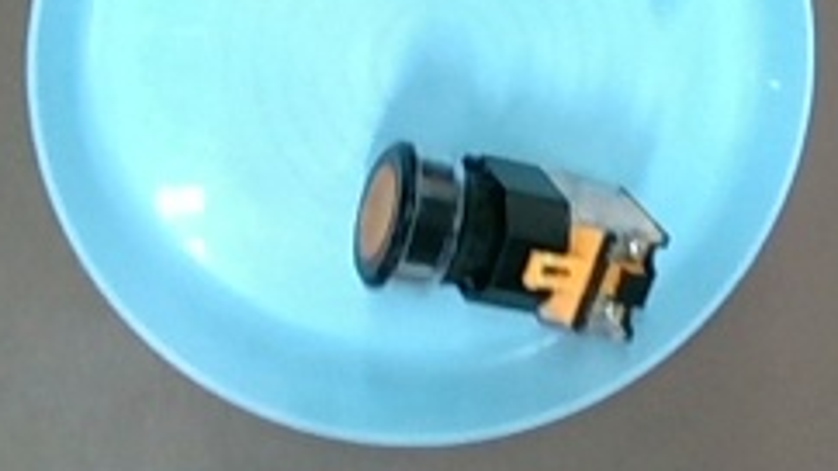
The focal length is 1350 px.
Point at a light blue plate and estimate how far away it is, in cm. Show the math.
Location: (251, 22)
Edge pixels: (29, 60), (812, 60)
Size in pixels = 812 - 29 = 783 px
Real size ~ 18.5 cm
Depth = focal length * real size / size in pixels = 1350 * 18.5 / 783 = 31.9 cm
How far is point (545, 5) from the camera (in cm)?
33.6
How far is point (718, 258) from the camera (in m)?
0.35
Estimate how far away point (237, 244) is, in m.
0.33
